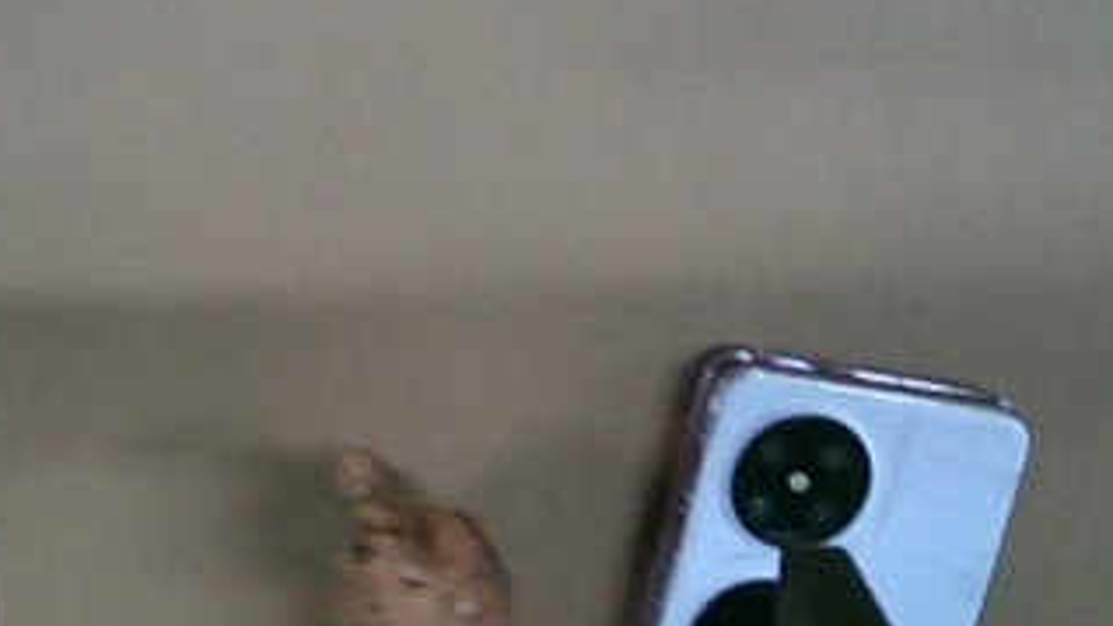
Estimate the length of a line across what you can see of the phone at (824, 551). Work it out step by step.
Actual size ~ 7.6 cm
Edges: (663, 520), (989, 583)
Size in pixels = sqrt((989 - 663)**2 + (583 - 520)**2) = 332 px
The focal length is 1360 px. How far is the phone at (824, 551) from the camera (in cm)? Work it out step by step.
Depth = focal length * actual size / size in pixels = 1360 * 7.6 / 332 = 31.1 cm
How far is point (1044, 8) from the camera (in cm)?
29.6
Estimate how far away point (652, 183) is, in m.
0.296
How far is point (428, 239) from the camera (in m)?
0.294
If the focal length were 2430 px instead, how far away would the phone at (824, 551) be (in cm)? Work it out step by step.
Depth = focal length * actual size / size in pixels = 2430 * 7.6 / 332 = 55.6 cm
